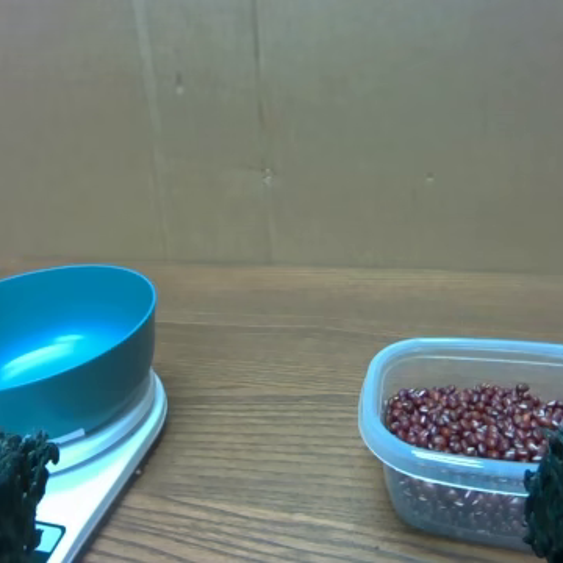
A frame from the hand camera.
**Question:** Tell me which way, left or right, the TCP should go for the bowl seen at (x=22, y=360).
**Answer:** left

**Question:** Where's the scale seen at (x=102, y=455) relative to the claw, left or right?
**Answer:** left

**Question:** In the approach direction, what's the distance between the fingertips and the bowl seen at (x=22, y=360) (centimetres)? No need to be exact. Spell it out.
**Answer:** twenty-six centimetres

**Question:** How far forward of the tool tip is the scale, along the tool axis (centimetres)? No need to be exact. Spell it out.
**Answer:** eighteen centimetres

